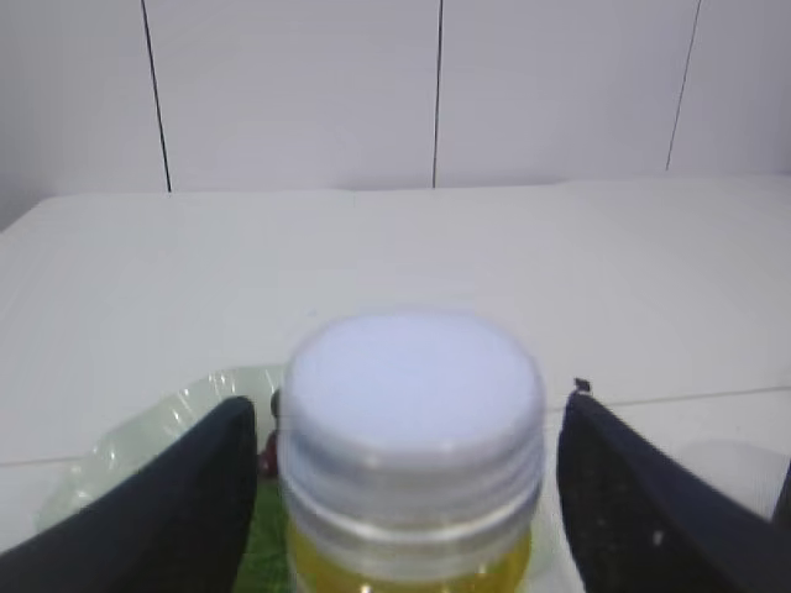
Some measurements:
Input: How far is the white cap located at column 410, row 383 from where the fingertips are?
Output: 40 mm.
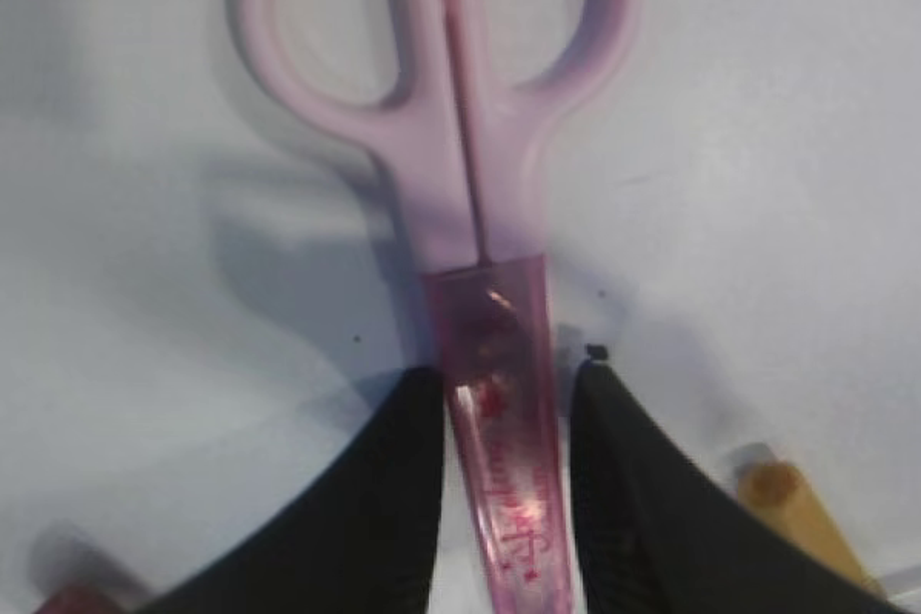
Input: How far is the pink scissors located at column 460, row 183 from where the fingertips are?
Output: 40 mm.
